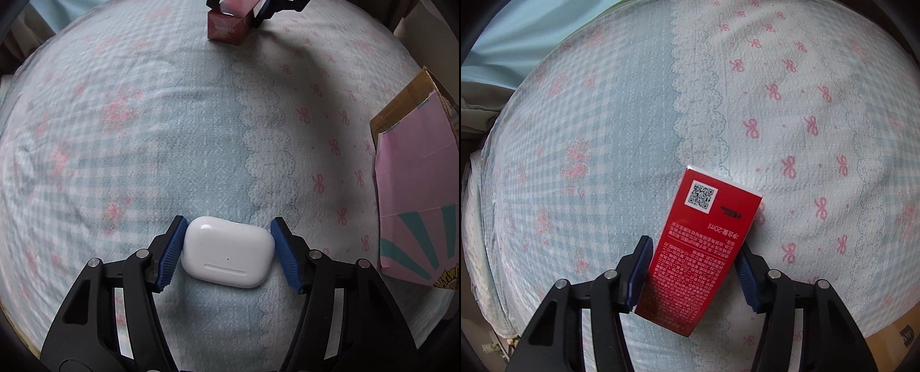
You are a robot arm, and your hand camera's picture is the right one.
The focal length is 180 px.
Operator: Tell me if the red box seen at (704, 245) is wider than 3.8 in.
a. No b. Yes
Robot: a.
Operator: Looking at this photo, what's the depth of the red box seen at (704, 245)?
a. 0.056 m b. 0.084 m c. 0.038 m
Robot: b.
